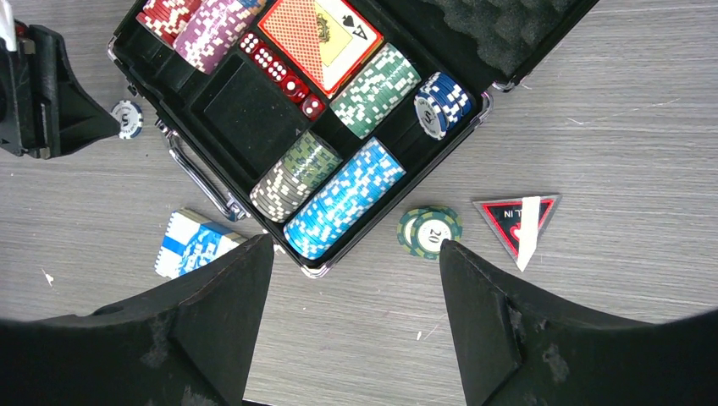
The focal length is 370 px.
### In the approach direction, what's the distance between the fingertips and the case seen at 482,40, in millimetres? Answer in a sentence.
The forward offset of the case seen at 482,40 from the gripper's fingertips along the gripper's pointing direction is 169 mm.

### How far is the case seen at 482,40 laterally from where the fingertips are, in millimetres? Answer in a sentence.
The horizontal offset in the image from the tool tip to the case seen at 482,40 is 87 mm to the right.

